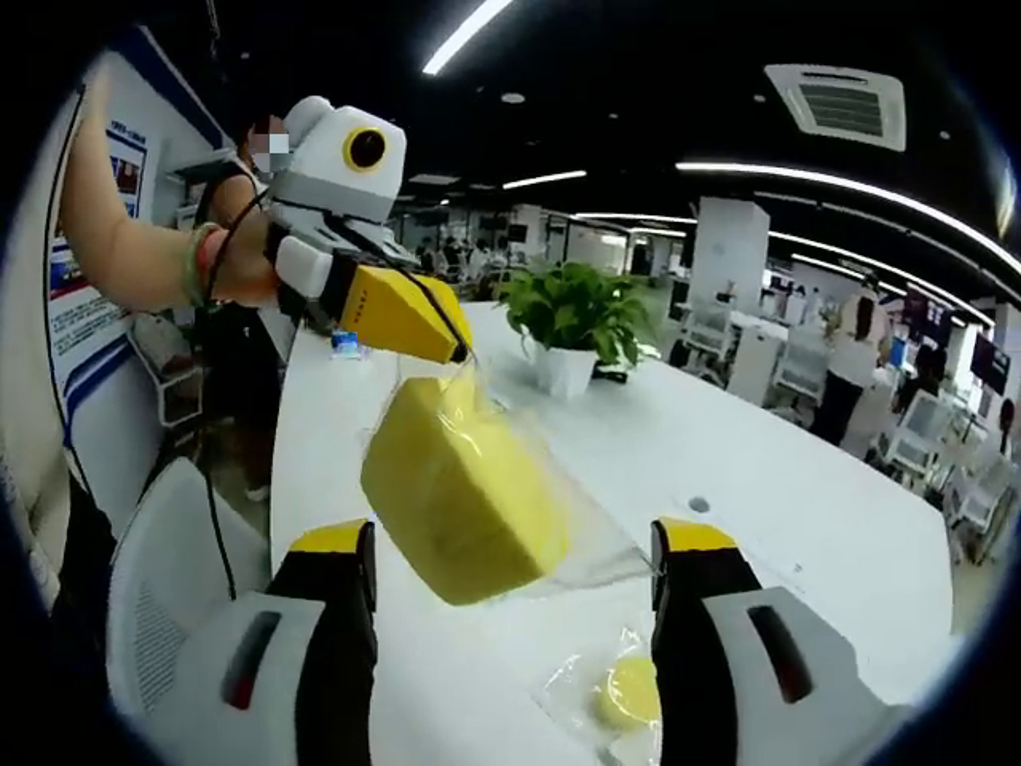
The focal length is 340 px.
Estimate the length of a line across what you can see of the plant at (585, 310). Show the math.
True span ≈ 33.9 cm
Edges: (503, 288), (640, 326)
Span in the image = sqrt((640 - 503)^2 + (326 - 288)^2) = 142 px
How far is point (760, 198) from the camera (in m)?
3.561
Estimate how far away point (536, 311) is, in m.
0.748
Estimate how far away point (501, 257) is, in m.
5.877
